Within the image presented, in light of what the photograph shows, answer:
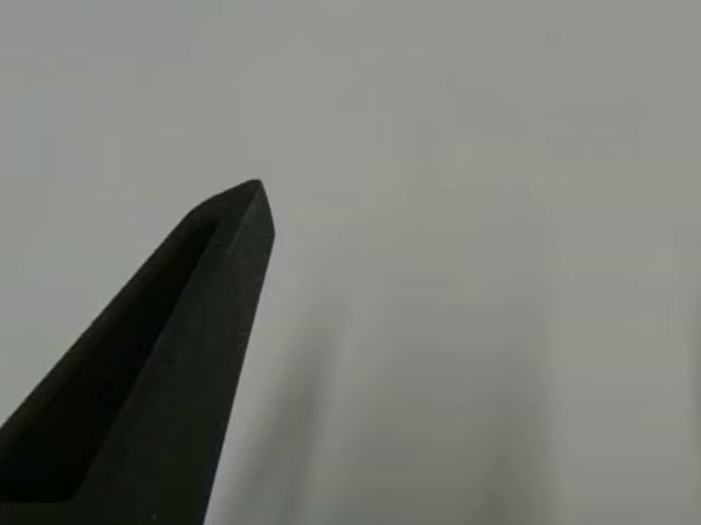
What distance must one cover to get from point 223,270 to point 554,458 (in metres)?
0.129

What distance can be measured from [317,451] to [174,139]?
148 mm

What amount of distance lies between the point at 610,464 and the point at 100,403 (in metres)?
0.146

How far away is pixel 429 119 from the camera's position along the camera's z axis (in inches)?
12.83

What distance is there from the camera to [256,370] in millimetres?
250

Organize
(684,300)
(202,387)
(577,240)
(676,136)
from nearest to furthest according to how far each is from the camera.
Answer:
(202,387)
(684,300)
(577,240)
(676,136)

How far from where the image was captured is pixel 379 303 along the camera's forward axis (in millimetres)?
261

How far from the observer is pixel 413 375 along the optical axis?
0.240 meters

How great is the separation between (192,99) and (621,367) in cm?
19.5

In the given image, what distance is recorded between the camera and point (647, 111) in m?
0.313

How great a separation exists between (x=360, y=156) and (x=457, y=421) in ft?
0.386

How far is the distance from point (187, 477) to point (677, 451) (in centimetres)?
14.7

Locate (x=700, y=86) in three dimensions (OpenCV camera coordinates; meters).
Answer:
(0.128, -0.065, 0.321)

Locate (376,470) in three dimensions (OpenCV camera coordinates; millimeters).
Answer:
(7, 49, 220)

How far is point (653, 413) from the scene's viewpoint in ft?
0.716

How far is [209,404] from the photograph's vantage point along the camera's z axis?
0.345ft

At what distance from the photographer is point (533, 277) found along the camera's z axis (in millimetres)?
260

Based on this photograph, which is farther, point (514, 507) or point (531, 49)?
point (531, 49)

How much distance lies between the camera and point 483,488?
21.1 cm

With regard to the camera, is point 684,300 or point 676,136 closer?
point 684,300

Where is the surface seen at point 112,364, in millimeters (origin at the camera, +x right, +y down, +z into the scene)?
(-22, 10, 97)

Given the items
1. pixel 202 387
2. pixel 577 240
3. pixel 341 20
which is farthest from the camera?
pixel 341 20
